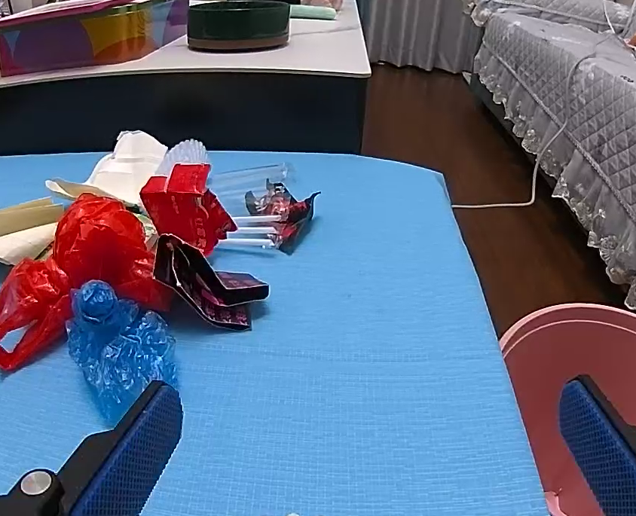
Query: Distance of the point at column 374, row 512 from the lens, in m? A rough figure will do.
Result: I'd estimate 0.20 meters.
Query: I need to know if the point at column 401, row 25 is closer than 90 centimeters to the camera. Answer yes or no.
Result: No.
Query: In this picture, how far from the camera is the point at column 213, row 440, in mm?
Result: Depth: 234 millimeters.
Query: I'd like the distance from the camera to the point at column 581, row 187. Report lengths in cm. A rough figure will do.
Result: The camera is 87 centimeters from the point at column 581, row 187.
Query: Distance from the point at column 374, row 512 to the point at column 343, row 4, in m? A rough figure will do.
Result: Best guess: 1.24 meters.
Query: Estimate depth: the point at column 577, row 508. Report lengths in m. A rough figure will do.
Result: About 0.44 meters.
